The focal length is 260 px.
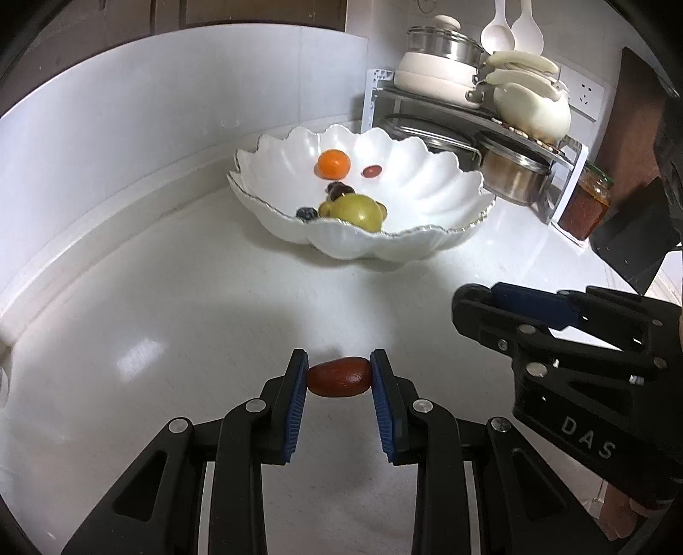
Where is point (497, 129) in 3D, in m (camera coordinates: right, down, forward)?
(0.249, -0.252, 0.299)

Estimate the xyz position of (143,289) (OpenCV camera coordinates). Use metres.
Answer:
(-0.189, 0.000, 0.203)

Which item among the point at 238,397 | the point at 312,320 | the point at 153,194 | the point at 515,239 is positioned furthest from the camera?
the point at 515,239

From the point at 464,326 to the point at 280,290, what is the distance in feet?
0.482

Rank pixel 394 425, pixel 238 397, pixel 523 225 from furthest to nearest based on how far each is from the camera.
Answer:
1. pixel 523 225
2. pixel 238 397
3. pixel 394 425

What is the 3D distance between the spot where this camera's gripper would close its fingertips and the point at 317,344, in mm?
54

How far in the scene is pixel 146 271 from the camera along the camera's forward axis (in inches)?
8.60

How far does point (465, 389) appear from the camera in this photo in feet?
0.532

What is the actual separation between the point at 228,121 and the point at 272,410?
0.372 metres

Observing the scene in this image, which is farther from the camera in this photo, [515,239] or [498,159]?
[498,159]

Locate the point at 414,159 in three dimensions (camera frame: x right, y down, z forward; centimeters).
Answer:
(10.9, -18.7, 33.4)

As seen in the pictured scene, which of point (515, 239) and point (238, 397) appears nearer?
point (238, 397)

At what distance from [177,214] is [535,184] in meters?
0.572

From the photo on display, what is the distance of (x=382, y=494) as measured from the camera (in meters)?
0.116

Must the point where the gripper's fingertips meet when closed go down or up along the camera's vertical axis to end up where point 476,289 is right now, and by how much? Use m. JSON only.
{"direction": "up", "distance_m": 0.035}

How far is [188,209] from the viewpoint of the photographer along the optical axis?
29.4cm

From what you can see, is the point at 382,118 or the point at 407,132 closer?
the point at 407,132

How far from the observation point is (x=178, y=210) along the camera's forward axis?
0.293m

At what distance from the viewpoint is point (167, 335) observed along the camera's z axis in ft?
0.574

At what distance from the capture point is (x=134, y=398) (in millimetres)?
136

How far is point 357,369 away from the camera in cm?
11.2

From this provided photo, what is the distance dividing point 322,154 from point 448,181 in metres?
0.169

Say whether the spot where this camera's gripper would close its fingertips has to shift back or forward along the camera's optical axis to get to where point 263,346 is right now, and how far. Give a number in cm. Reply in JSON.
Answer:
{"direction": "forward", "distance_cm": 4.8}

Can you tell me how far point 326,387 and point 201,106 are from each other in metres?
0.356

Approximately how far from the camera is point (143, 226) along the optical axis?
0.855 feet

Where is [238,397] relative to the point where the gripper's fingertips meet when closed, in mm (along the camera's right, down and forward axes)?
(-65, 36, 21)

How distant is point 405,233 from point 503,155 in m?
0.330
